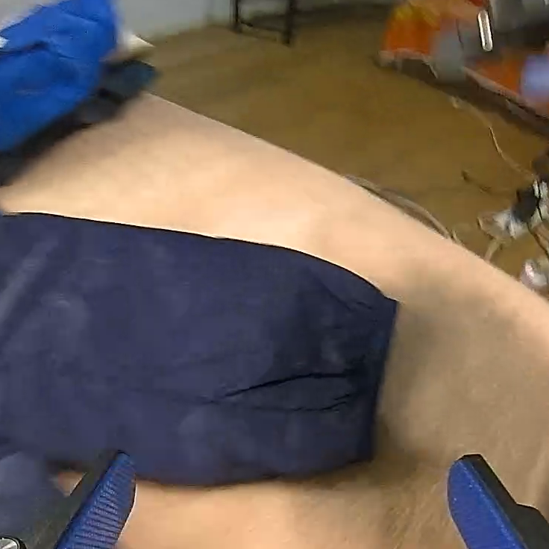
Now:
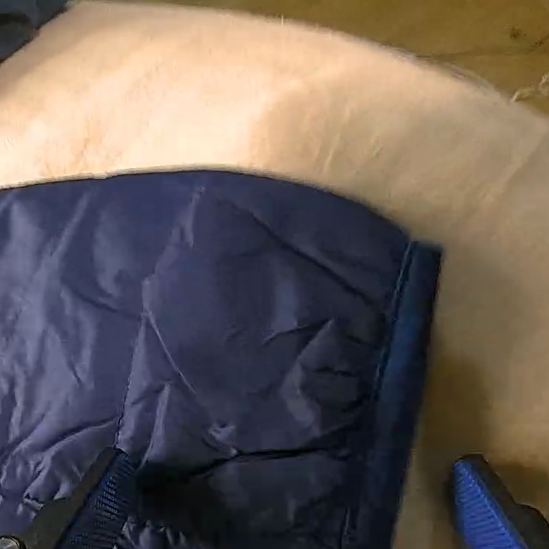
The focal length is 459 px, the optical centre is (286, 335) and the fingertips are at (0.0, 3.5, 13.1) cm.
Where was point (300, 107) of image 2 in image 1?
[328, 226]
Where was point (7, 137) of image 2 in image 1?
[119, 189]
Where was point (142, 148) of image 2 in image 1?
[230, 225]
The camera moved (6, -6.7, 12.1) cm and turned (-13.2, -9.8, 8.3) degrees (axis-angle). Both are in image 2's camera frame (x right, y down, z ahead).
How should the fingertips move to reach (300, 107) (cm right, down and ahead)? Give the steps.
In image 1: (328, 226)
Lens distortion: noticeable, but triangulation still works here
Without the rotation = (328, 226) rotated by (13.2, 9.8, -8.3) degrees = (390, 89)
Parallax in x = 390 - 300 = 90 px
Pixels from centre = 390 - 286 = 104 px
Depth = (focal length * move right - pixels from centre * move ahead) / parallax = (459 * 6 - 104 * 12.1) / 90 = (2754 - 1258.4) / 90 = 1495.6 / 90 = 16.6 cm
Right of the camera ~ 0.5 cm
Down from the camera ~ -9.0 cm
From the fingertips = (right, down, depth) - fingertips = (0.5, -9.0, 16.6) - (0.0, 3.5, 13.1) = (0.5, -12.5, 3.5) cm
Would the fingertips close on that exact spot? no
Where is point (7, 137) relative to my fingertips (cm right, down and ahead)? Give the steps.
In image 1: (119, 189)
Lens distortion: too large to triangulate
Depth by eye ~ 20.7 cm
Right of the camera ~ -15.8 cm
Down from the camera ~ -11.2 cm
From the fingertips = (right, down, depth) - fingertips = (-15.8, -11.2, 20.7) - (0.0, 3.5, 13.1) = (-15.8, -14.7, 7.6) cm
Would the fingertips close on that exact spot? no
